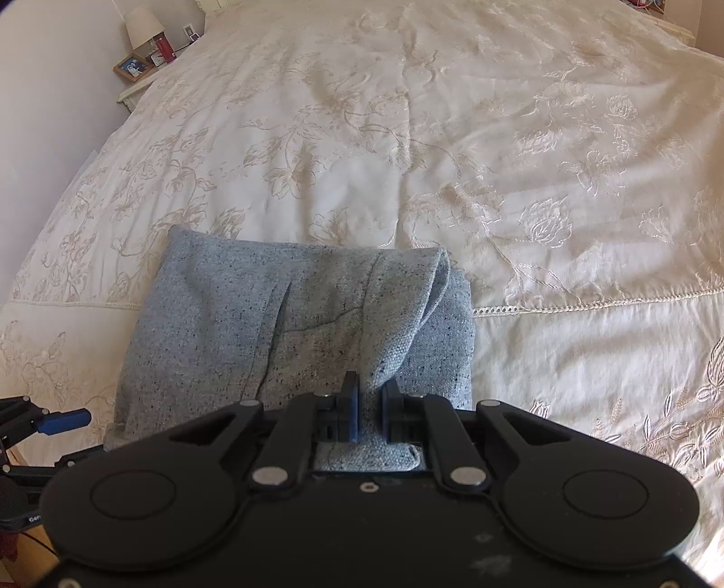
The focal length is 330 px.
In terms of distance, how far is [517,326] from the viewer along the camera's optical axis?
22.7cm

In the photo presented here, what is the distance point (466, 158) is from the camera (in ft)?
1.068

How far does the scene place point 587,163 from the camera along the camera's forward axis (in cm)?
29.3

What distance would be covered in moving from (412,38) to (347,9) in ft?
1.433

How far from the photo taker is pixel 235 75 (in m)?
0.610

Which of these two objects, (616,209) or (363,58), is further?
(363,58)

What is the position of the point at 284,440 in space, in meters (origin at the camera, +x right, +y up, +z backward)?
(-0.019, -0.032, -0.068)

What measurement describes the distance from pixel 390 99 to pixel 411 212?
0.709ft

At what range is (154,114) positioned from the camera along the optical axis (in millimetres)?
640

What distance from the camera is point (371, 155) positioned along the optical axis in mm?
353

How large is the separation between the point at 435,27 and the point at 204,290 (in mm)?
692

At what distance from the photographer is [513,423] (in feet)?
0.258

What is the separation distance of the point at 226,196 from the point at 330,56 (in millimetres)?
395

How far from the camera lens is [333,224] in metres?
0.315

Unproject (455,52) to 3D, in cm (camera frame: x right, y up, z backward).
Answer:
(14.5, 41.5, -45.2)

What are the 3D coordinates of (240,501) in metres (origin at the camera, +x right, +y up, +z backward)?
(-0.023, -0.036, -0.048)

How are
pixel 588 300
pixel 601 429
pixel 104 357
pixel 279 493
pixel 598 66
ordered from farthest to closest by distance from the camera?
pixel 598 66 → pixel 104 357 → pixel 588 300 → pixel 601 429 → pixel 279 493

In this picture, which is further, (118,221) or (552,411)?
(118,221)

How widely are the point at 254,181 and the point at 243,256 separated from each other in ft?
0.552

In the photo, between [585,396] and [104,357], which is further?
[104,357]

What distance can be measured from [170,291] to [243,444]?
0.228 metres

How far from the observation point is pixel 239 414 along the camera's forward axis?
78mm

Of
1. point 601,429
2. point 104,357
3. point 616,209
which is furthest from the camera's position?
point 104,357
